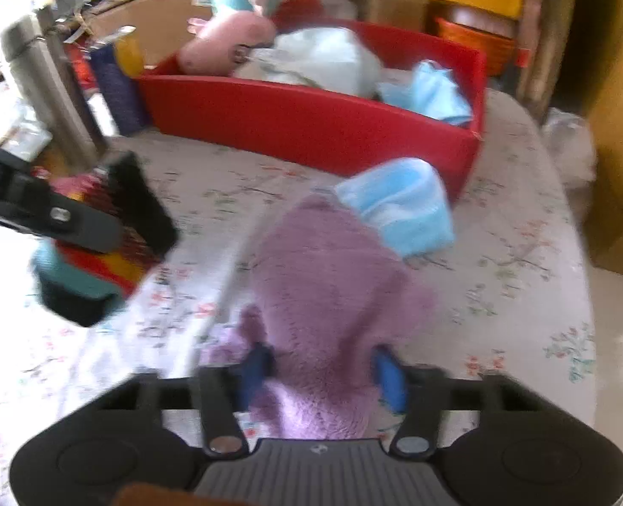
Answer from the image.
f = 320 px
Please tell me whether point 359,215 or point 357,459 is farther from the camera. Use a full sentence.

Given point 359,215 and point 357,459, the farther one from the lens is point 359,215.

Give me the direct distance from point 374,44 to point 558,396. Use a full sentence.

A straight line from point 374,44 to point 558,396 would be 0.351m long.

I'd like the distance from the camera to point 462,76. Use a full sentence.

The camera sees point 462,76 at a depth of 0.262m.

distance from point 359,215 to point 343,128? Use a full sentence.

Between point 359,215 and point 343,128, the distance is 0.061m.

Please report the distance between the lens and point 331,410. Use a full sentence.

By my estimate, point 331,410 is 0.116m from the camera.

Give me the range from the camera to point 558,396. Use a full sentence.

The depth of point 558,396 is 0.133m.

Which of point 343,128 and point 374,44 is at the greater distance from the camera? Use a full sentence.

From the camera's viewpoint, the farther of point 343,128 and point 374,44 is point 374,44.

